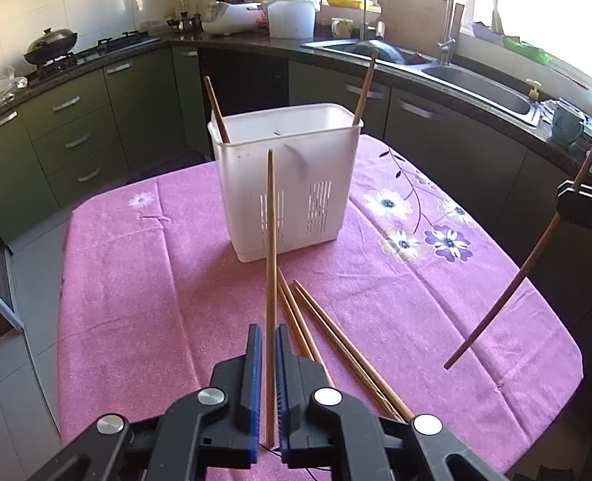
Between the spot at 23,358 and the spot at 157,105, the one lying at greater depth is the spot at 157,105.
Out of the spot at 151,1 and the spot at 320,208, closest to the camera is the spot at 320,208.
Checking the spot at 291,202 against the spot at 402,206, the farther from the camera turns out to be the spot at 402,206.
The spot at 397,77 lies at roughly 0.747 m from the camera.
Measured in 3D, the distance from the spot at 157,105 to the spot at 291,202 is 1.624 m.
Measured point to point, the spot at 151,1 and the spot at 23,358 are 2.214 m apart.
